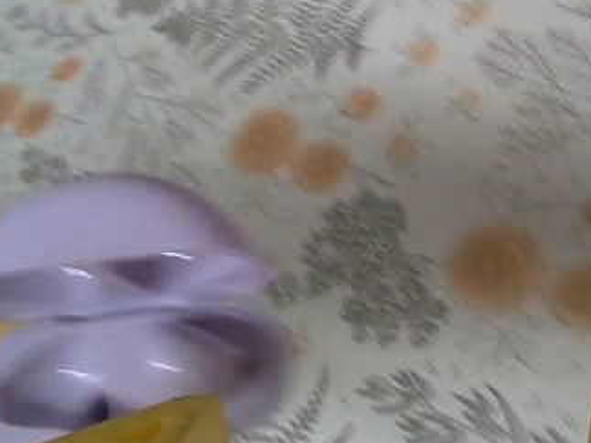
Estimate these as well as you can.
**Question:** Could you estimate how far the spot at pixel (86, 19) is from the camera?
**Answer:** About 506 mm

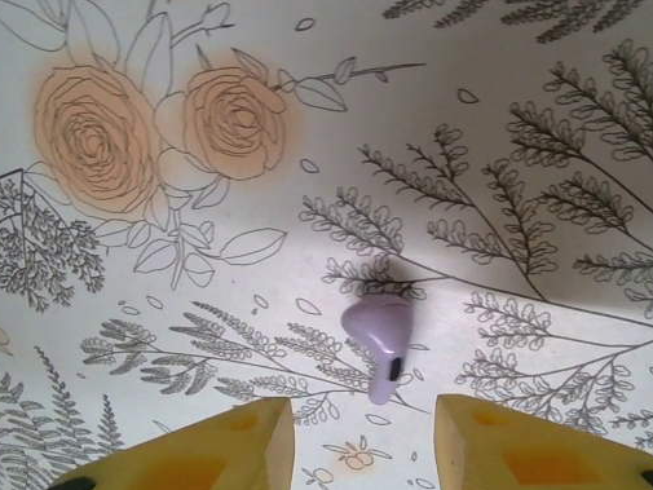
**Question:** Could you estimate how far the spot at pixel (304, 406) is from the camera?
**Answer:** About 144 mm

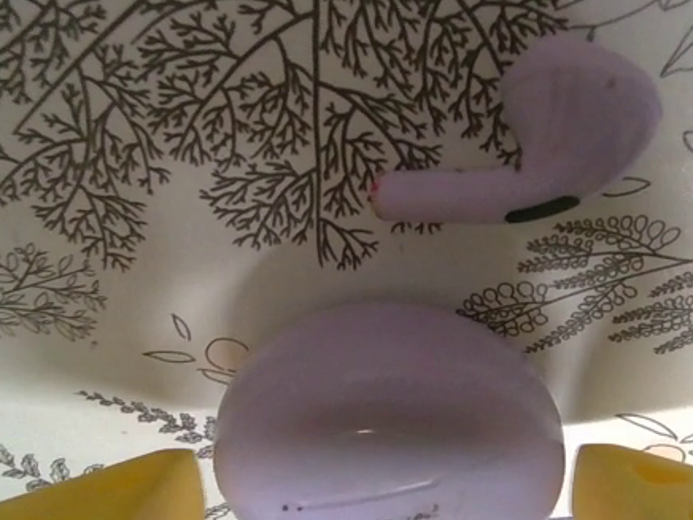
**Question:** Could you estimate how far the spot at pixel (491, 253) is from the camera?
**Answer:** About 83 mm

